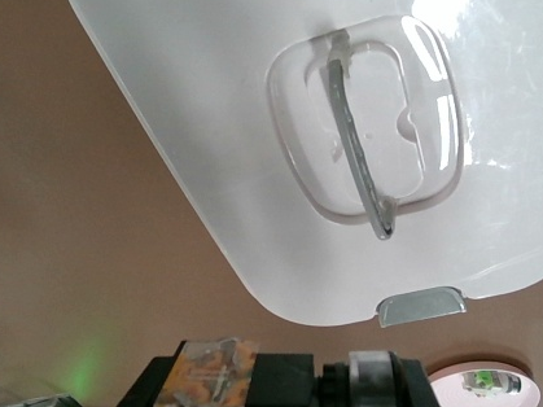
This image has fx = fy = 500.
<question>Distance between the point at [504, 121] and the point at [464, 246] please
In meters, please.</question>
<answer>0.096 meters</answer>
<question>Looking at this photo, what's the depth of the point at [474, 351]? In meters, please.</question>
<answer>0.652 meters</answer>
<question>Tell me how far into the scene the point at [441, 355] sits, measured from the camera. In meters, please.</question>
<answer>0.664 meters</answer>
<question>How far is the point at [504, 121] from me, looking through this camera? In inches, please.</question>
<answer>10.3 inches</answer>
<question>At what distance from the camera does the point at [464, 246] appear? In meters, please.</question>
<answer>0.323 meters</answer>
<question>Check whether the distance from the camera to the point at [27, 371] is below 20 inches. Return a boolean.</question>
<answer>false</answer>
